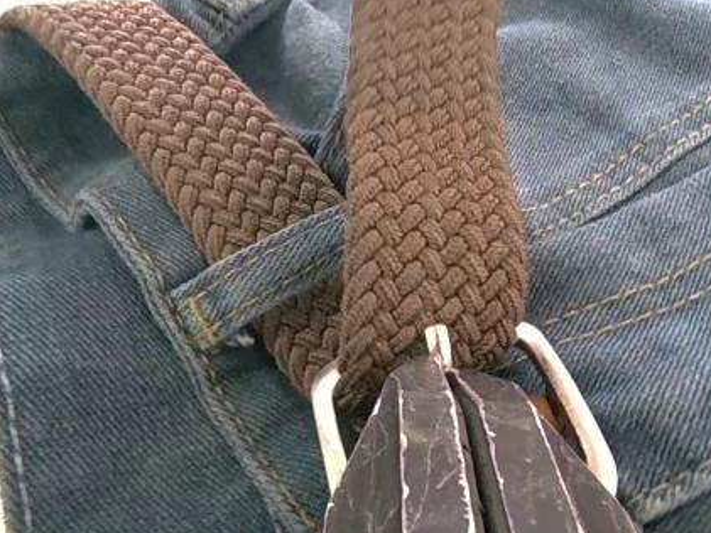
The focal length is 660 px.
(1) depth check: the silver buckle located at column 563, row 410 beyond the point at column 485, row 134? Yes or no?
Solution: No.
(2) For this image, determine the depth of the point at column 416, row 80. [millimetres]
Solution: 120 millimetres.
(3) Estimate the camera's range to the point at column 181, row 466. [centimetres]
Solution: 11.5 centimetres.
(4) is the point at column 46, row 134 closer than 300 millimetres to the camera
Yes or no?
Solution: Yes.
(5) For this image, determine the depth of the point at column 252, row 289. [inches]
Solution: 4.7 inches.
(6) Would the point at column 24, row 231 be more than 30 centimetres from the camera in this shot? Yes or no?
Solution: No.
